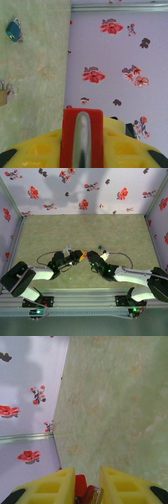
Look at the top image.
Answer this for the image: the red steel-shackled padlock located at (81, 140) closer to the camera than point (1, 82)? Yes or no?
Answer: Yes.
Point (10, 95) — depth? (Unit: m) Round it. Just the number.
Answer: 0.25
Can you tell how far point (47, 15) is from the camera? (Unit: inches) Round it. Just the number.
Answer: 16
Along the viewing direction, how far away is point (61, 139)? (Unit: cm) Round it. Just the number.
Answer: 7
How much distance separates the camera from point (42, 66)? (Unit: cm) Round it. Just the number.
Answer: 39
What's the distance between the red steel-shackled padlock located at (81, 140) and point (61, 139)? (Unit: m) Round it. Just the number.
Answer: 0.02
